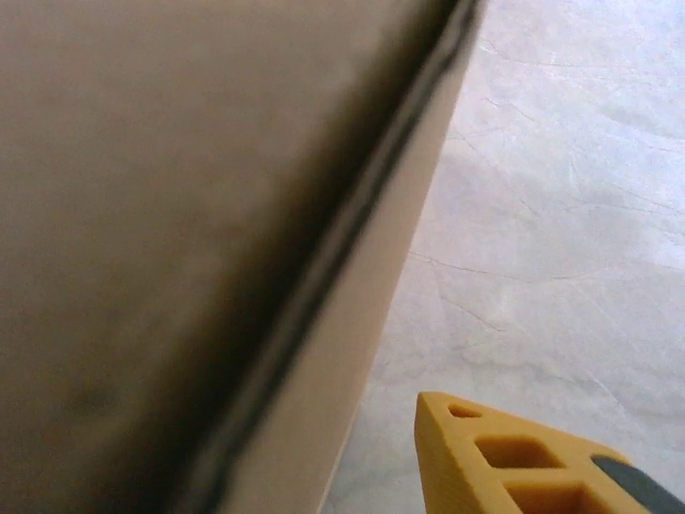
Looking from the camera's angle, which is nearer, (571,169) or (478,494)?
(478,494)

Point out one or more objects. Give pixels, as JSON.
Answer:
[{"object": "cardboard", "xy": [214, 213]}]

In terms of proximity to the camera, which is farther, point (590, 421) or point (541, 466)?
point (590, 421)

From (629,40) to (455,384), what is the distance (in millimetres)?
241

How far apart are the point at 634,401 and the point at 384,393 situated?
93mm

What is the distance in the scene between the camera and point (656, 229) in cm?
19.0

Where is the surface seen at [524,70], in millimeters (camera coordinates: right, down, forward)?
(109, -109, 242)

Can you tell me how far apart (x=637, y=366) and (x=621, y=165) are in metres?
0.103

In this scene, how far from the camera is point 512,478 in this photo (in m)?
0.059

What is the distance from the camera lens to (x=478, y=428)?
73 millimetres

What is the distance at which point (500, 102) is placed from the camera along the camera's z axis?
9.07 inches

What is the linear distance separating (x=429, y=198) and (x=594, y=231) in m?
0.076

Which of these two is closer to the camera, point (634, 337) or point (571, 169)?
point (634, 337)

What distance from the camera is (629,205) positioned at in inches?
7.74

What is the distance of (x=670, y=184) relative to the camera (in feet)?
0.660

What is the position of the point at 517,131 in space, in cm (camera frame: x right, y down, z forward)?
(9.5, -6.7, 22.0)

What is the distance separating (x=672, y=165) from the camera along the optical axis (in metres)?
0.207

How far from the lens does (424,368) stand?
0.164 meters
